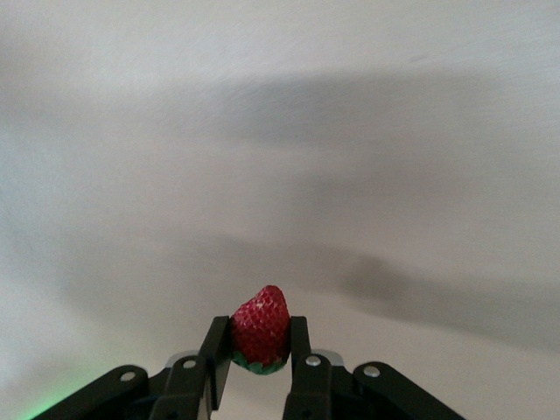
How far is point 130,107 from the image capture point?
23.0cm

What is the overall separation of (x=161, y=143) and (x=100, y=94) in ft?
0.20

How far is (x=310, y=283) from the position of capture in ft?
0.69

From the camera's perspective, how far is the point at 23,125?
0.962 ft

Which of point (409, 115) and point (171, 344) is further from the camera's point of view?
point (171, 344)

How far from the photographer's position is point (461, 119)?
5.85 inches

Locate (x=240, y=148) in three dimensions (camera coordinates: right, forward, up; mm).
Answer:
(-25, 203, 38)

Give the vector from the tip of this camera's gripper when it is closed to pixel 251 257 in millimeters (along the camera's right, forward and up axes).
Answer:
(-10, 63, 29)

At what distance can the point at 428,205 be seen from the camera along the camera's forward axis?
166mm

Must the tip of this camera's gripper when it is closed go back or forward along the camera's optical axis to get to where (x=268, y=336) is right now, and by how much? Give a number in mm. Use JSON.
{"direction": "back", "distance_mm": 25}

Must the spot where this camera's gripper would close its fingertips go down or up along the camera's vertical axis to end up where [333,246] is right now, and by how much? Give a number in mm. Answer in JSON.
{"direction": "up", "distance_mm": 39}

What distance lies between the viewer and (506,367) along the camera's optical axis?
17.5cm

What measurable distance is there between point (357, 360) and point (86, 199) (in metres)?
0.25

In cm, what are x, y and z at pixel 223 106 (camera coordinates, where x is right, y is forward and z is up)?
(-3.4, 19.9, 6.2)

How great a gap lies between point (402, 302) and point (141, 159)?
19.7 centimetres

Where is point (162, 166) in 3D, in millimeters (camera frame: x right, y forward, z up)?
(-83, 235, 31)

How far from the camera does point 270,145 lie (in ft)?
0.64

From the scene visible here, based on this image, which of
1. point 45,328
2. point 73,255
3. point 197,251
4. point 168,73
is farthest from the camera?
point 45,328

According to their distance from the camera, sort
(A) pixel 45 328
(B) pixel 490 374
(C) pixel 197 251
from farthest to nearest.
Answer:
1. (A) pixel 45 328
2. (C) pixel 197 251
3. (B) pixel 490 374

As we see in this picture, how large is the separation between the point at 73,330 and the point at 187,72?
0.33 metres

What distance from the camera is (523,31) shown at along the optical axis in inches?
5.12

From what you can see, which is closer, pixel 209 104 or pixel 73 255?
pixel 209 104

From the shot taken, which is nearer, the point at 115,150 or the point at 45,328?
the point at 115,150

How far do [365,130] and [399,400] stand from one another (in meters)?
0.12

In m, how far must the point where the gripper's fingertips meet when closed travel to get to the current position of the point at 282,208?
0.07

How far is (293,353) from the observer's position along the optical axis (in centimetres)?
12.6

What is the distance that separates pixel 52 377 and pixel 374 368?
1.640 feet
